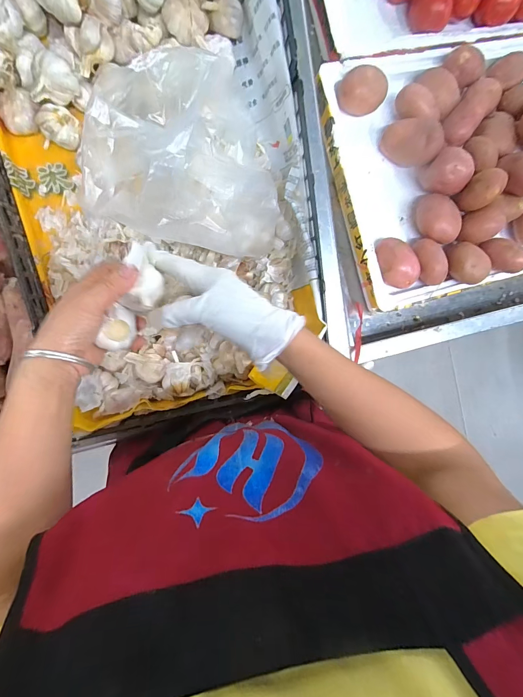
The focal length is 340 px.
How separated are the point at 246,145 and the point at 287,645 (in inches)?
22.13

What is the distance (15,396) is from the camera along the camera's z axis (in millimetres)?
298

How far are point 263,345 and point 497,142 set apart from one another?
0.77m

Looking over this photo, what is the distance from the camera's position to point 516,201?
0.69 m

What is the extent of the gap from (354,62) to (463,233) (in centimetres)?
38.9

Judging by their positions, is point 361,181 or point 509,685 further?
point 361,181

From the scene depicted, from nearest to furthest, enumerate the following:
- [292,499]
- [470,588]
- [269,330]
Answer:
[470,588]
[292,499]
[269,330]

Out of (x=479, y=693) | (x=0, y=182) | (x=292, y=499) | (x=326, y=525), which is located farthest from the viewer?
(x=0, y=182)

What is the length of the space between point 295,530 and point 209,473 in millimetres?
91

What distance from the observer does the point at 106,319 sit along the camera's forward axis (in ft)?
1.12

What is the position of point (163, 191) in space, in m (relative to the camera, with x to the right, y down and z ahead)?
(-0.082, -0.131, 0.280)

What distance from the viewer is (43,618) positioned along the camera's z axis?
0.18 meters

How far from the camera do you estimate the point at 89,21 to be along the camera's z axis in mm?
391

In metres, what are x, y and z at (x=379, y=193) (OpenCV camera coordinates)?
(0.240, -0.314, 0.682)

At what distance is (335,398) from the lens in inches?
13.30

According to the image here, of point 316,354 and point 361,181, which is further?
point 361,181

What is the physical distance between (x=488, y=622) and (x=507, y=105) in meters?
0.94

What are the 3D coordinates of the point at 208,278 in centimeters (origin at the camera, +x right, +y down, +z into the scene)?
(-5.4, -7.2, 34.5)

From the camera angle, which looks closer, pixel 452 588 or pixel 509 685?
pixel 509 685

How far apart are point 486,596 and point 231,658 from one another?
0.419ft

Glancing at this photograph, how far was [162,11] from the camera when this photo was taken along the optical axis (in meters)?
0.42

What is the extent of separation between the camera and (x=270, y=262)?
0.49 metres

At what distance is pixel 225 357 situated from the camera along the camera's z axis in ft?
1.53
